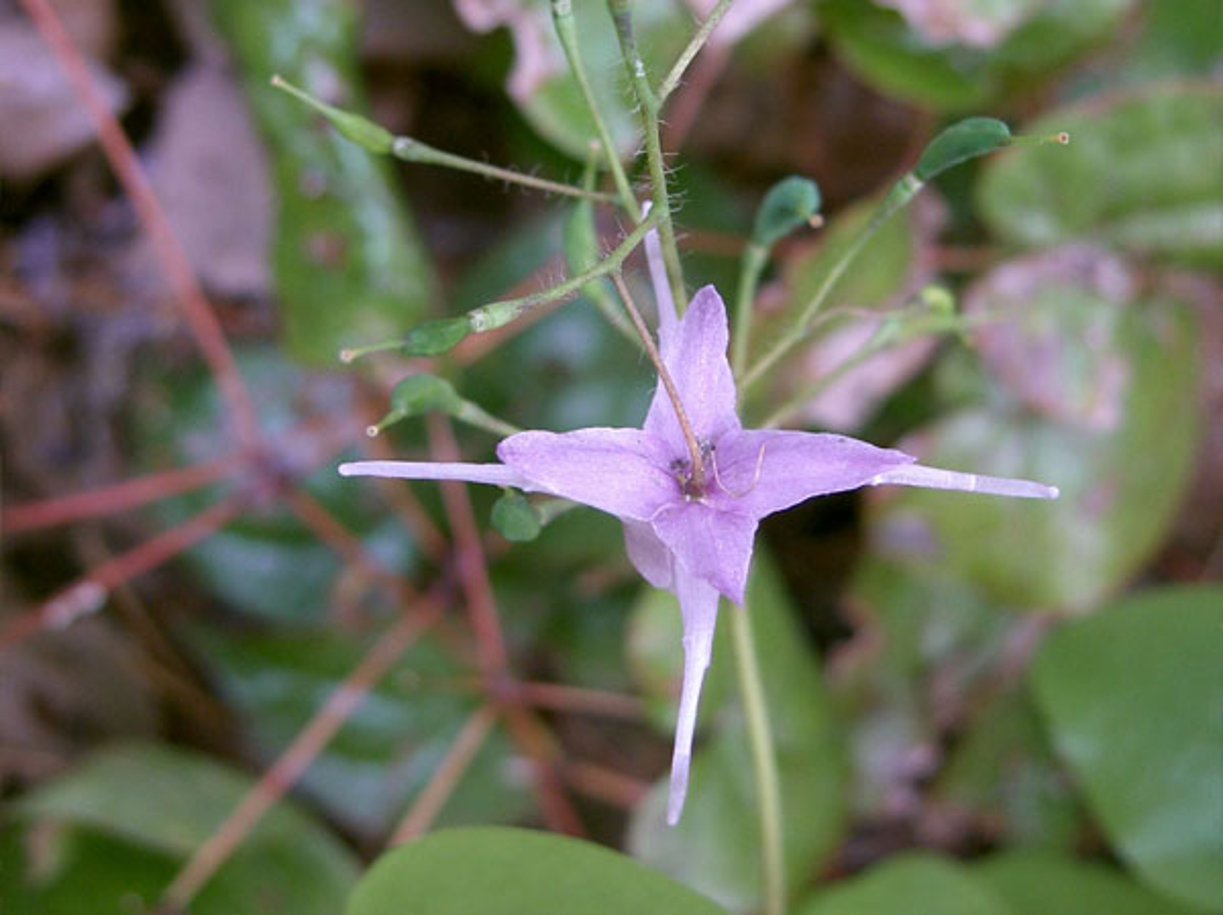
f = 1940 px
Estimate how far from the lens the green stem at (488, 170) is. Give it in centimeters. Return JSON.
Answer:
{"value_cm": 10.7}
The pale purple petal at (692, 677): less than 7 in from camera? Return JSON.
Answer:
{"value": true}
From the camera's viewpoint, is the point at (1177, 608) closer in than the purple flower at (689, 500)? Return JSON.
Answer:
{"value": false}
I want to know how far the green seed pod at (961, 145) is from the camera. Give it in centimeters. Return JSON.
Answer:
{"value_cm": 10.7}
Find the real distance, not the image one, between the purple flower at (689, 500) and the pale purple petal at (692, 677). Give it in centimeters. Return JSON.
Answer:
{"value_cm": 1.0}
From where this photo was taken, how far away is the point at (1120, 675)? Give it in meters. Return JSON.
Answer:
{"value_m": 0.157}
